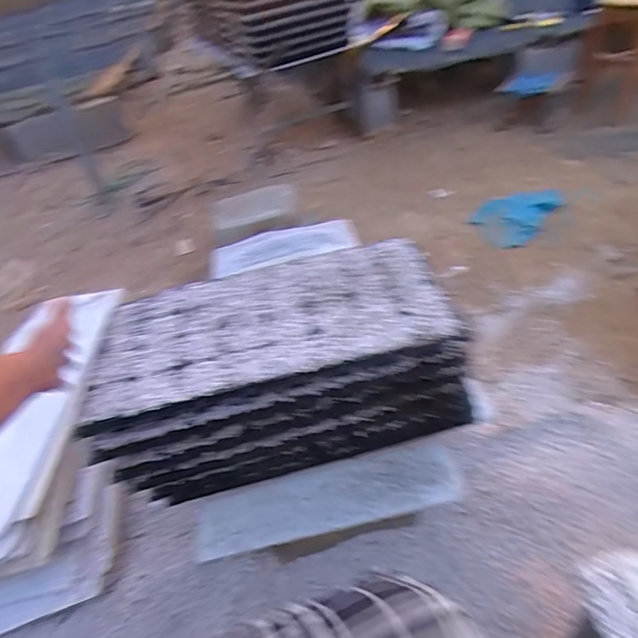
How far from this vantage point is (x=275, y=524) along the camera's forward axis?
66.9 centimetres

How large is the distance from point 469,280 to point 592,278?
29.1cm

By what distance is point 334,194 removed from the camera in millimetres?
1699

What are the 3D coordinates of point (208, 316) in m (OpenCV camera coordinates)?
(-0.156, -0.004, 0.640)

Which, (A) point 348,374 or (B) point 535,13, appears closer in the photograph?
(A) point 348,374

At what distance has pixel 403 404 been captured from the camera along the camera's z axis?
621 mm

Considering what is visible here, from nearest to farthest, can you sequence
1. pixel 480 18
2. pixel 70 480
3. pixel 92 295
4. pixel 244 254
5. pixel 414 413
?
pixel 414 413, pixel 70 480, pixel 92 295, pixel 244 254, pixel 480 18

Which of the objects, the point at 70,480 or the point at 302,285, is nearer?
the point at 302,285

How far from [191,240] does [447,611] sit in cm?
162.7

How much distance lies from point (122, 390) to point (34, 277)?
1.43 m

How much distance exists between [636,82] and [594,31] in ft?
0.82

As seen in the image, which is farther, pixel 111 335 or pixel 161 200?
pixel 161 200

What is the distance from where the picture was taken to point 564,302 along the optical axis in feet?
3.50

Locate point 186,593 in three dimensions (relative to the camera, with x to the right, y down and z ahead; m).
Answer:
(-0.214, 0.442, 0.732)

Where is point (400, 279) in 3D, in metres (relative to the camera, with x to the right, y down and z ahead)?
(0.115, -0.056, 0.629)

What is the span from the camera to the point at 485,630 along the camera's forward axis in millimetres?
638

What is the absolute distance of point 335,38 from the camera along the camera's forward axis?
1624 millimetres

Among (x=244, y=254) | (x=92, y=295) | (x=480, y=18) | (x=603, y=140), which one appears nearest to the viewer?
(x=92, y=295)

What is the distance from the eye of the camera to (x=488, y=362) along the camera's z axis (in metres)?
0.99

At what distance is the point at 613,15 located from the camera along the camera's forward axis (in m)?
1.62

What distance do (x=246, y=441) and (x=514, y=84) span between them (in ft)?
5.90

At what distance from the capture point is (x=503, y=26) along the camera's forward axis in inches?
71.08

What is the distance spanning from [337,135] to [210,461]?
6.117ft
